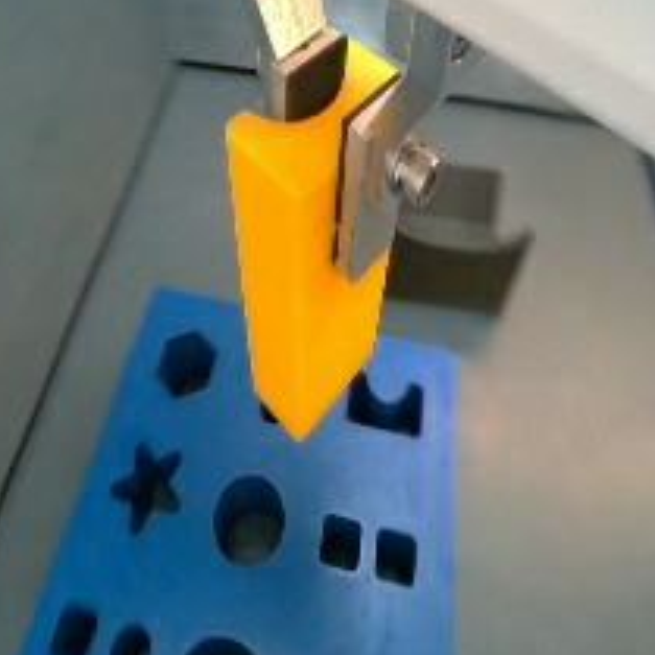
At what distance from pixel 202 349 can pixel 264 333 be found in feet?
0.69

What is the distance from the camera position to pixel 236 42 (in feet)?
1.90

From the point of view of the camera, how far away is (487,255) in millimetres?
397

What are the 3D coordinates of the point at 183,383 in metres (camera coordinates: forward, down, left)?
(0.385, 0.034, 0.115)

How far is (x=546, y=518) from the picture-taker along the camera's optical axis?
1.178 ft

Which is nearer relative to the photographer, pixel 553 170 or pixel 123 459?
pixel 123 459

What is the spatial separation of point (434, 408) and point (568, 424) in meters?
0.13

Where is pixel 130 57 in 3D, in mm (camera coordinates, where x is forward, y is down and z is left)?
(490, -208, 203)

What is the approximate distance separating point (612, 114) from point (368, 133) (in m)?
0.06

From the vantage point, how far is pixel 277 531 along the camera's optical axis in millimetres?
341

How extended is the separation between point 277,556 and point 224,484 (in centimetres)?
4.8

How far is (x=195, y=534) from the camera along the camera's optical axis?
0.953 feet

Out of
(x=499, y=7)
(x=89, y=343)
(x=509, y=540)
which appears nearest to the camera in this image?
(x=499, y=7)

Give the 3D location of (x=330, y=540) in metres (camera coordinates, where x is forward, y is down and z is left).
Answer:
(0.326, 0.106, -0.002)

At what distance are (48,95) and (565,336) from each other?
455mm

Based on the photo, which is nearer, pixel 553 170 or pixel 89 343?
pixel 89 343

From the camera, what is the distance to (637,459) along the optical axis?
15.09 inches

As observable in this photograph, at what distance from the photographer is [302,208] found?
12.4 centimetres

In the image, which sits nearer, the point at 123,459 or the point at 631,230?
the point at 123,459

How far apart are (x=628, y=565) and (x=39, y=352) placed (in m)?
0.45

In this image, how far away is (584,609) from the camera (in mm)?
333

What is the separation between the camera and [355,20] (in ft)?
1.84

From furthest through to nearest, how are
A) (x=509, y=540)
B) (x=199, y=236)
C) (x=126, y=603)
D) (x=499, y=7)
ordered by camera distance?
(x=199, y=236), (x=509, y=540), (x=126, y=603), (x=499, y=7)
